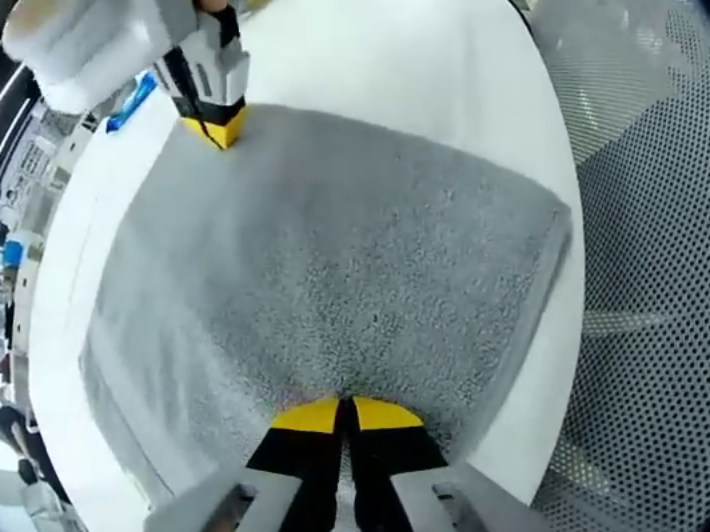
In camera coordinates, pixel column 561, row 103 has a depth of 14 cm.
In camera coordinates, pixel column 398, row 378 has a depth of 12 cm.
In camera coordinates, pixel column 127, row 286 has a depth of 20 cm.
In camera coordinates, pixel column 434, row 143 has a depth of 14 cm.
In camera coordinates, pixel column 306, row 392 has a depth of 13 cm.
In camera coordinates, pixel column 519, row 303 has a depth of 11 cm.
